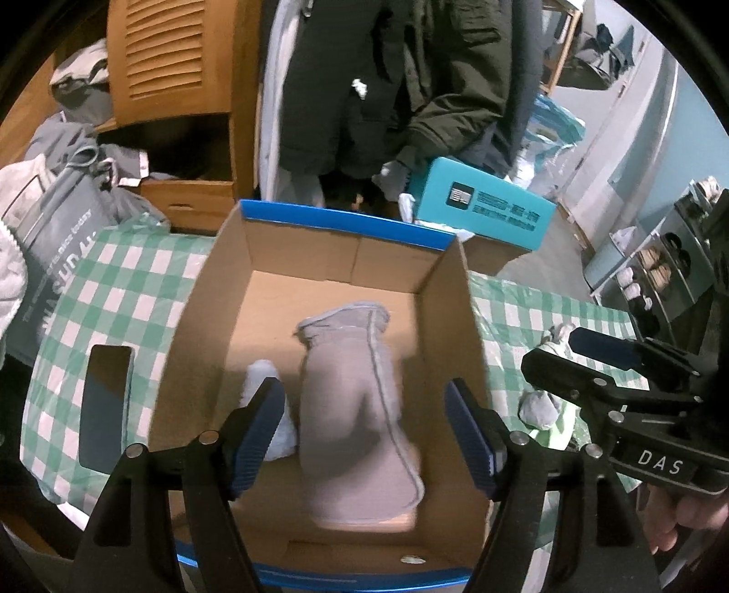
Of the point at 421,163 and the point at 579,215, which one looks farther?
the point at 579,215

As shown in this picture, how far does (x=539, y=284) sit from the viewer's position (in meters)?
1.029

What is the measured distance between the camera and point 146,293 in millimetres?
288

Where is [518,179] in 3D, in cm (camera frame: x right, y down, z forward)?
(35.6, -29.2, 51.9)

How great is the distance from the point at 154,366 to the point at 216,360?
0.099m

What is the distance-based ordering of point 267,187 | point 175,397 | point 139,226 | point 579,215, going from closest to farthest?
point 175,397 < point 139,226 < point 267,187 < point 579,215

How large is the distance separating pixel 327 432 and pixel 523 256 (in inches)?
48.09

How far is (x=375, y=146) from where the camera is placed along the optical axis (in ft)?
1.605

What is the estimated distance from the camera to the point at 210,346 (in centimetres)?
22.9

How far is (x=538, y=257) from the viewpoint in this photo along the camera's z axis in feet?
3.749

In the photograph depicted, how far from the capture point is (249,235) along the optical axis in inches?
11.13

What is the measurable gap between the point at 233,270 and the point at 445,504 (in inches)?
11.79

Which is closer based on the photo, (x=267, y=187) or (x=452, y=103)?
(x=452, y=103)

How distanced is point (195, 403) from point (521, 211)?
664 mm

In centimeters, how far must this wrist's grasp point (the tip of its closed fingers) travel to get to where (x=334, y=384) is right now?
10.3

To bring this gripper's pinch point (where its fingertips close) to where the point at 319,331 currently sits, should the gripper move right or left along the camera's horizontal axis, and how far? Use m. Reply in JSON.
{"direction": "left", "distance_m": 0.039}

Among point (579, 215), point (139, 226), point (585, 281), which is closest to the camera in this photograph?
point (139, 226)

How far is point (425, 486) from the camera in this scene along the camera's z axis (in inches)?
8.94

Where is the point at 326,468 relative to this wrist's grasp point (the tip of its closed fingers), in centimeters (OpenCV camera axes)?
(-3.0, 9.9, 7.4)

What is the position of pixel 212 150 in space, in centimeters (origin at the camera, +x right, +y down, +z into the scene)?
(-46.4, -48.3, 67.2)

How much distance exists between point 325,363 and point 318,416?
45 millimetres

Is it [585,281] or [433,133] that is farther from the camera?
[585,281]

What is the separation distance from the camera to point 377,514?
198 mm

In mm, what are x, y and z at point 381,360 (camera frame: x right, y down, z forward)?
(17, 48, 253)

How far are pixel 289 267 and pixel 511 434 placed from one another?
29.8 centimetres

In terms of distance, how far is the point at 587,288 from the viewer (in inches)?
44.73

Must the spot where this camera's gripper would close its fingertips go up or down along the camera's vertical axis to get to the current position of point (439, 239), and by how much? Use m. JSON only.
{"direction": "up", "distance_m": 0.104}
